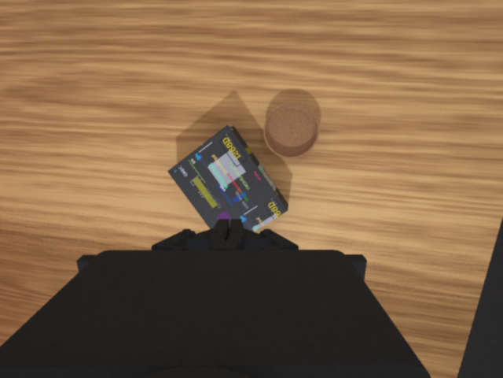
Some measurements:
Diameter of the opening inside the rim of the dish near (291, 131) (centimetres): 6 centimetres
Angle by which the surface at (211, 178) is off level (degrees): 0°
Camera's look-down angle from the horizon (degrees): 74°
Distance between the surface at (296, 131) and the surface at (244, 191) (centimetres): 9 centimetres
